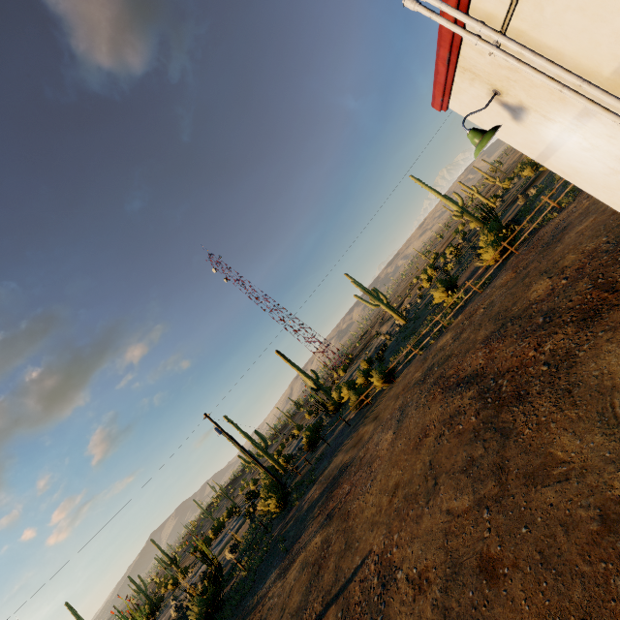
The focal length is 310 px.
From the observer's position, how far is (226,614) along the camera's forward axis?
14.5 m

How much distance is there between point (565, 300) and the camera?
802 cm

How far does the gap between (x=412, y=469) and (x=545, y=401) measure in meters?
4.37

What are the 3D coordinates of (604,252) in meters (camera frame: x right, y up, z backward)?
(7.60, 1.49, -7.99)

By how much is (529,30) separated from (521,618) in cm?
641

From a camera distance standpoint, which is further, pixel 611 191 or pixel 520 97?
pixel 611 191

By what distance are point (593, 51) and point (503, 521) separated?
241 inches

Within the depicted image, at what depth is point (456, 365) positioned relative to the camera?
38.1ft

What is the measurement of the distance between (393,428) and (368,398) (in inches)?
357

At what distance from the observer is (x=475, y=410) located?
811 cm

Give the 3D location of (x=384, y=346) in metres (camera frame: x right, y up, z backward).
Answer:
(8.61, -4.22, -36.00)

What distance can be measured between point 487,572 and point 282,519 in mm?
18174

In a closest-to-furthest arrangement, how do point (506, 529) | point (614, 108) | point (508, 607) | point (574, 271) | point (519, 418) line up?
point (614, 108) < point (508, 607) < point (506, 529) < point (519, 418) < point (574, 271)

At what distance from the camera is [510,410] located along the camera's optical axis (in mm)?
6863

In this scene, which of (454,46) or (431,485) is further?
(431,485)

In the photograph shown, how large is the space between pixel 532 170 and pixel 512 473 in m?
41.8

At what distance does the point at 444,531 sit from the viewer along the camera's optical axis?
237 inches

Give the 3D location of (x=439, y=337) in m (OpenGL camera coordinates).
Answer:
(7.54, -1.61, -18.06)

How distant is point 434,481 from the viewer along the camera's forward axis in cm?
744

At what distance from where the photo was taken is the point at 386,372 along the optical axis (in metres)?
20.1

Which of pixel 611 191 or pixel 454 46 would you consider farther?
pixel 611 191

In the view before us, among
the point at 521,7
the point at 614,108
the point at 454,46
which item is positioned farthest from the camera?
the point at 454,46

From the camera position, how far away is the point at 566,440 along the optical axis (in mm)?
5027
